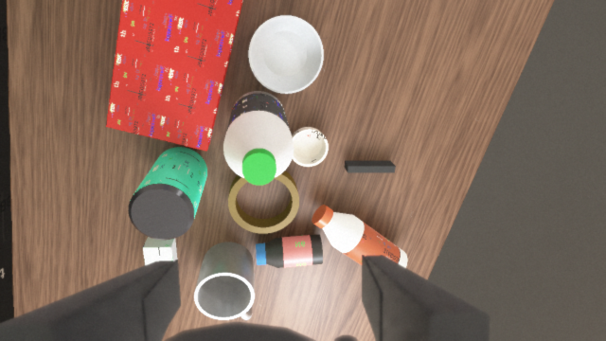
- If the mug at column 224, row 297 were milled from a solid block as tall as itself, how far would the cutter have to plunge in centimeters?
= 6.8
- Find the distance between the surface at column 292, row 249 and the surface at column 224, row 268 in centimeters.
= 9.4
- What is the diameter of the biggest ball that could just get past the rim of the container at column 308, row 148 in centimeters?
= 4.5
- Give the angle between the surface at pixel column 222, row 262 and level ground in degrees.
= 89
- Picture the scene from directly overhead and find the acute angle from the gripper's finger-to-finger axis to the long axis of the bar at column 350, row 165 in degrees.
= 3
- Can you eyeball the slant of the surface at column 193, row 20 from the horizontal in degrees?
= 0
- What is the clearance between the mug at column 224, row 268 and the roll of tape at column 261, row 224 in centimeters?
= 3.8
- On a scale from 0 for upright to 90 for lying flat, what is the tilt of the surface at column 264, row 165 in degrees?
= 90
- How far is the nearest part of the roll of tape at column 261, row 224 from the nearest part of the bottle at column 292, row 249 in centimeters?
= 1.5
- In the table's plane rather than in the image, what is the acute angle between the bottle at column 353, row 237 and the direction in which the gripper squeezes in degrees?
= 41
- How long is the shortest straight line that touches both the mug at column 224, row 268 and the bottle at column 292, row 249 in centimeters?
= 0.7
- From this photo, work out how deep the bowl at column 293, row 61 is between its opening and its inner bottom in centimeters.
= 2.1
